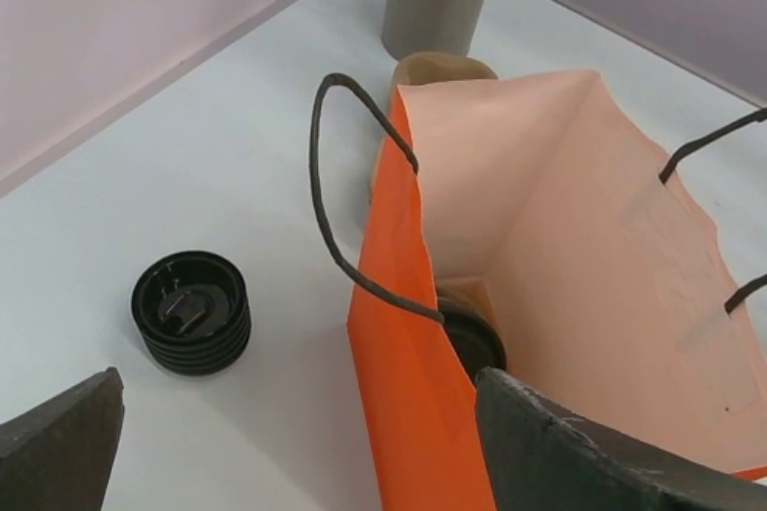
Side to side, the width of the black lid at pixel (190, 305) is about 8.6 centimeters.
